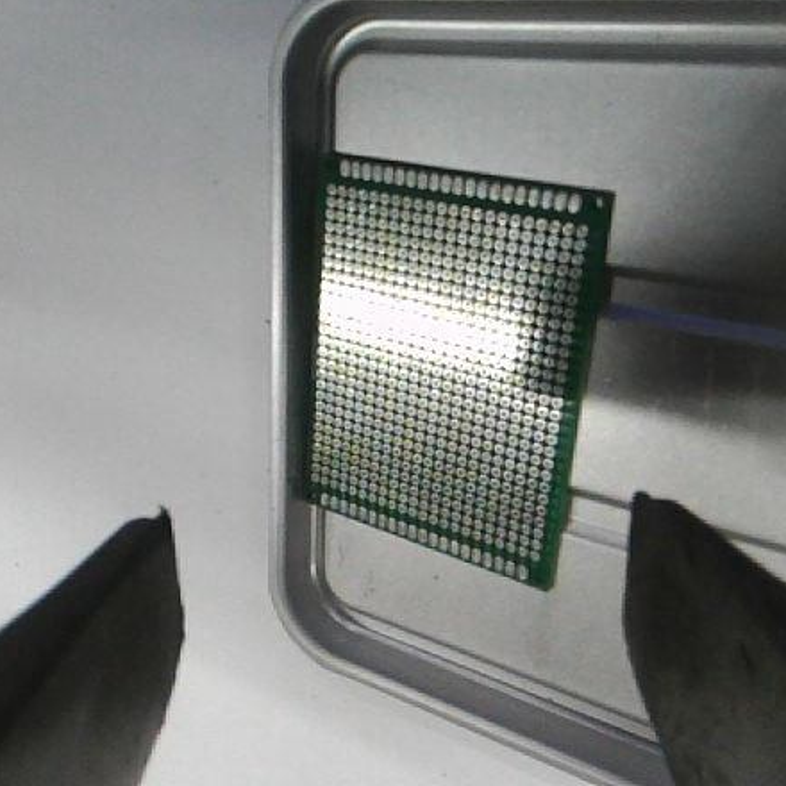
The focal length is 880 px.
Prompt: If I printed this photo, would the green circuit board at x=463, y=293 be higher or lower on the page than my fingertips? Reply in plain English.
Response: In the photo, the green circuit board at x=463, y=293 appears higher than the fingertips.

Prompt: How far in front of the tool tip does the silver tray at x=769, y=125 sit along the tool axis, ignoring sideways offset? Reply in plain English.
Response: The silver tray at x=769, y=125 is 43 mm ahead.

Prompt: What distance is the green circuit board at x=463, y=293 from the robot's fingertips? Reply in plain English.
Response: The gap is 68 mm.

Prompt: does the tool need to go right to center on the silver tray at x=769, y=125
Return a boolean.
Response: true

